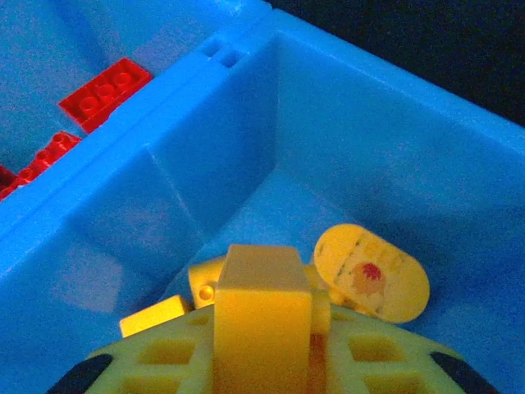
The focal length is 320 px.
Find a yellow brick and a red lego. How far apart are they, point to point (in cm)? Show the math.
Yellow brick: pixel (174, 307), depth ≈ 16.2 cm
Red lego: pixel (90, 106), depth ≈ 24.0 cm
Offset in the image plane ≈ 15.2 cm
Depth offset = 24.0 − 16.2 = 7.8 cm
Straight-line distance = √(offset in the image plane² + depth offset²) = √(15.2² + 7.8²) = 17.1 cm
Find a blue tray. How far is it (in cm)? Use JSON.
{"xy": [277, 135], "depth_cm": 19.1}
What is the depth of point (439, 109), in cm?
11.6
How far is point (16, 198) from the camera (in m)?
0.105
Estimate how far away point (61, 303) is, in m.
0.123
